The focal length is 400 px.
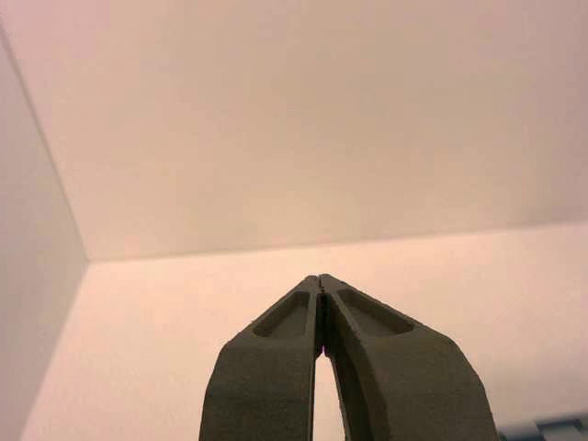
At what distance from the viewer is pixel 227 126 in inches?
22.31

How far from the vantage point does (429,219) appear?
0.710 m

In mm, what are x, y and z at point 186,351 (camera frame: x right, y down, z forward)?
(-149, 183, 552)

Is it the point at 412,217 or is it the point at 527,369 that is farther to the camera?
the point at 412,217

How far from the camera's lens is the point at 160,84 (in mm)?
526

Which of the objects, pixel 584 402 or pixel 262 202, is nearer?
pixel 584 402

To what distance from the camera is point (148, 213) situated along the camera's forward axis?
63.5 centimetres

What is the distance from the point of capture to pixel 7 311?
471 millimetres

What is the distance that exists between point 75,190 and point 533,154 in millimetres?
738

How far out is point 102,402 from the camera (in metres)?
0.497

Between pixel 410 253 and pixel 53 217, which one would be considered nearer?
pixel 53 217

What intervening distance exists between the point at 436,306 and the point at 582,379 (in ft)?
0.648

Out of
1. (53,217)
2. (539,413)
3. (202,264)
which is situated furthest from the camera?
(202,264)

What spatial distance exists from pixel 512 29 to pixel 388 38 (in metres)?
0.174

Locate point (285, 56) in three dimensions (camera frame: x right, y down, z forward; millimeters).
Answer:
(-11, -215, 520)

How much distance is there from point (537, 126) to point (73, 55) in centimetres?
68.3

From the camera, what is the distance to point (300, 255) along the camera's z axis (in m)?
0.700

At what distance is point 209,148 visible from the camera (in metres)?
0.583

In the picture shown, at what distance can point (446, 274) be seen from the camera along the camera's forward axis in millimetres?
661

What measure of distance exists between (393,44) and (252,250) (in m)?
0.394

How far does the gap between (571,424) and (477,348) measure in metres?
0.170

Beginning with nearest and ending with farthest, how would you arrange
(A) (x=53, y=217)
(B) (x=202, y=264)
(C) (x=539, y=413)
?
1. (C) (x=539, y=413)
2. (A) (x=53, y=217)
3. (B) (x=202, y=264)

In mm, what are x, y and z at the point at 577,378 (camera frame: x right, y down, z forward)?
(369, 205, 513)
